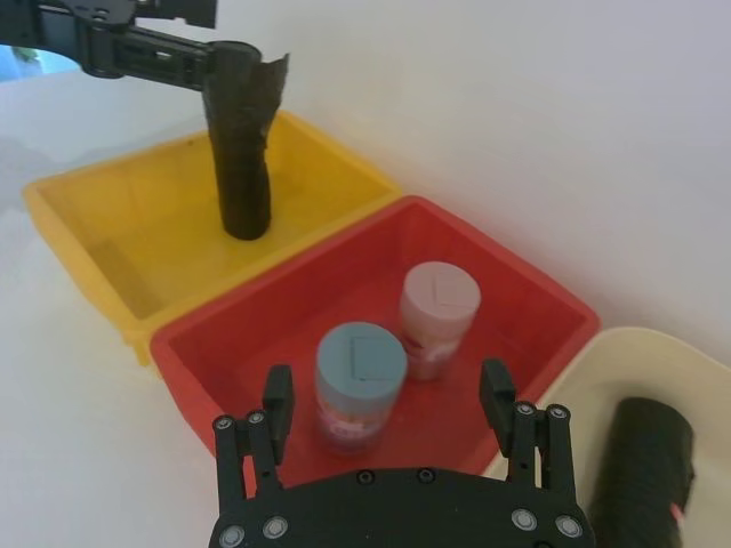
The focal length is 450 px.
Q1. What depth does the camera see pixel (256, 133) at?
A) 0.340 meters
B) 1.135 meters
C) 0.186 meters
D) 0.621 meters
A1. A) 0.340 meters

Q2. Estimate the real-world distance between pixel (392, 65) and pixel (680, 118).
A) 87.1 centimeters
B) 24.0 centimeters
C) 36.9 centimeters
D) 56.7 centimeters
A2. B) 24.0 centimeters

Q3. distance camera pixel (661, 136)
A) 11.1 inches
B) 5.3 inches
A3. A) 11.1 inches

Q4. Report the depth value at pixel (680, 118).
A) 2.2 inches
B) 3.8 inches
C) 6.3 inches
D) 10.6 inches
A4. D) 10.6 inches

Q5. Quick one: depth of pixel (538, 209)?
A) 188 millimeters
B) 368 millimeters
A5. B) 368 millimeters

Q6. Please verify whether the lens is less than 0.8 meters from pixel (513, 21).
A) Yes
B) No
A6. A) Yes

